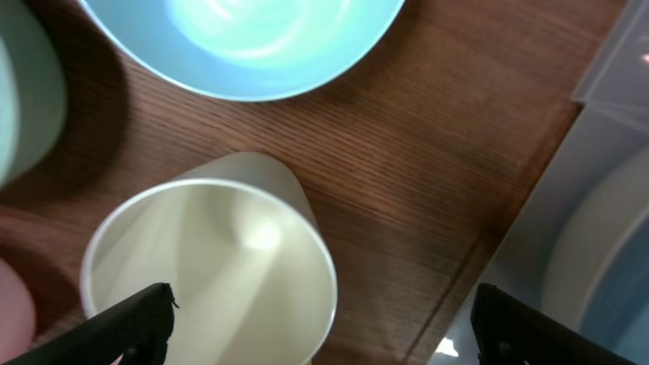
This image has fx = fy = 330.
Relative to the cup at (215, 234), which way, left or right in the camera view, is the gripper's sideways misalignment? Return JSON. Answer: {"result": "right"}
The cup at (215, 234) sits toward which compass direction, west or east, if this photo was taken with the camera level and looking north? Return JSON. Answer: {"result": "west"}
